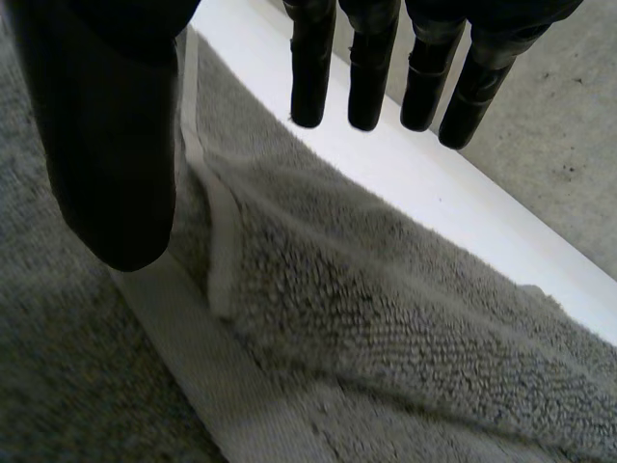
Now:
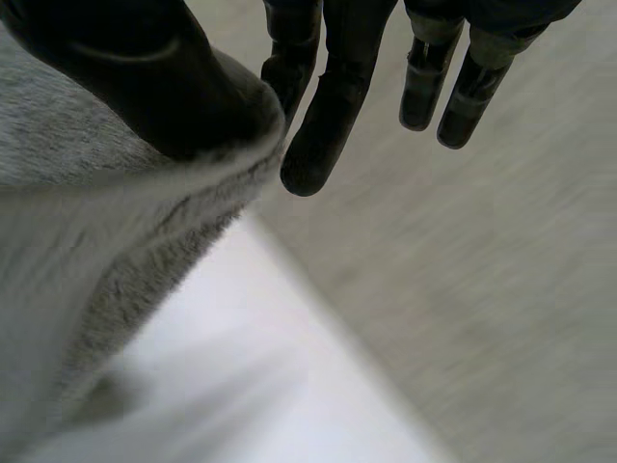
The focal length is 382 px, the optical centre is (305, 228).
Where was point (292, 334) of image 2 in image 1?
[528, 239]
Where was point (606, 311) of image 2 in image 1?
out of view
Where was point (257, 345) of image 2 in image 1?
[510, 251]
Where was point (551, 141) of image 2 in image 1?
out of view
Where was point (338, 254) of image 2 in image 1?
[551, 150]
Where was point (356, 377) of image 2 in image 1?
[601, 283]
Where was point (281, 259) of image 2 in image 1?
[477, 168]
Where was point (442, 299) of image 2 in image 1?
out of view
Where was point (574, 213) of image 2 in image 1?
out of view
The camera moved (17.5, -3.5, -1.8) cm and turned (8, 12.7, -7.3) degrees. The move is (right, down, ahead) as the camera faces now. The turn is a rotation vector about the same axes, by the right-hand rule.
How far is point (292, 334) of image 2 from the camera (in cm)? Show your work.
In image 1: (528, 239)
Lens distortion: small
Without the rotation = (528, 239) rotated by (-8, -12.7, 7.3) degrees = (423, 311)
Disparity in x = 423 - 292 = 131 px
Pixels from centre = 423 - 305 = 118 px
Depth = (focal length * move right - pixels from centre * move ahead) / disparity = (382 * 17.5 - 118 * (-1.8)) / 131 = (6685 - (-212.4)) / 131 = 6897.4 / 131 = 52.7 cm
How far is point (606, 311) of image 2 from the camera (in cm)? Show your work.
In image 1: out of view, so can't triangulate
Estimated depth ~ 47.6 cm
